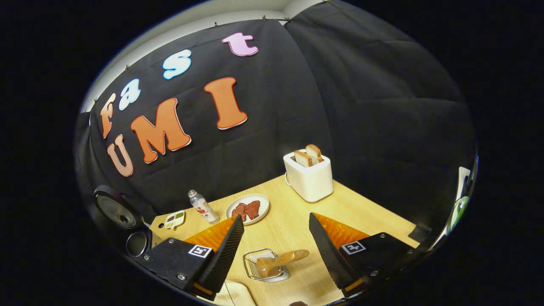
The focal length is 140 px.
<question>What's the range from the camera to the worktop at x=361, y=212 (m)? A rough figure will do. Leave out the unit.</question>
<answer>0.31</answer>
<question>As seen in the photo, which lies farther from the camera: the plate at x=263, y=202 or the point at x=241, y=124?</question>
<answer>point at x=241, y=124</answer>
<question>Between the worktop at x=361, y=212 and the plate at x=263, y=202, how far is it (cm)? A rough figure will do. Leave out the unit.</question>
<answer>38</answer>
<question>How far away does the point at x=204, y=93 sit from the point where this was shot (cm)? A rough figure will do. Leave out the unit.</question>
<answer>57</answer>
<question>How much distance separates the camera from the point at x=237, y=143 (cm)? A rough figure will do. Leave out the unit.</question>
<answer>70</answer>
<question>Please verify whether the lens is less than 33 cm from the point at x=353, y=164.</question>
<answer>Nope</answer>
